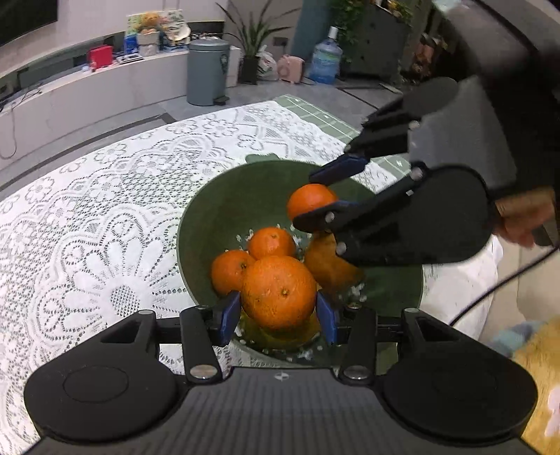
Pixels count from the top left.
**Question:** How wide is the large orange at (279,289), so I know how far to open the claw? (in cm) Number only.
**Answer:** 4.3

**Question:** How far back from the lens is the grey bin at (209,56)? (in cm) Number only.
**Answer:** 116.9

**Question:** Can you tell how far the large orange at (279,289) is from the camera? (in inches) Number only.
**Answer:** 5.6

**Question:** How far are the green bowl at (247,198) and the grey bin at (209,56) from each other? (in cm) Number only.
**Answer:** 136.7

